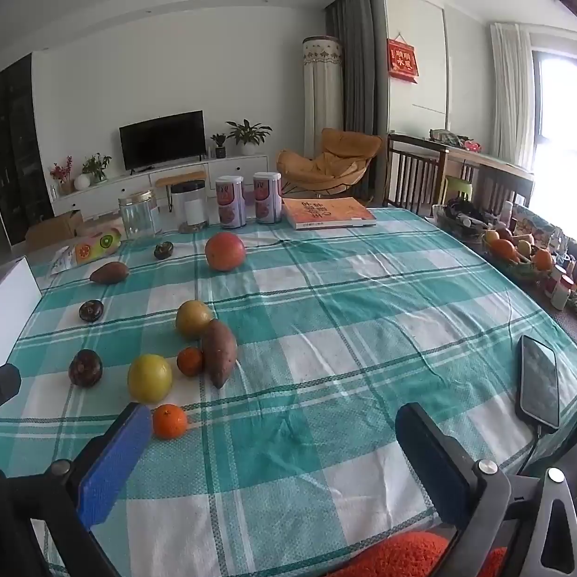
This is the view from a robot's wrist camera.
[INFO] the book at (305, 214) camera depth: 0.641 m
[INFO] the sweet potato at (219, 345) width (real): 0.036 m
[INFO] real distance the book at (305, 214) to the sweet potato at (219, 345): 0.455 m
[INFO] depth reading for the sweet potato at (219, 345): 0.305 m
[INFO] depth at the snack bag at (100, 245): 0.569 m
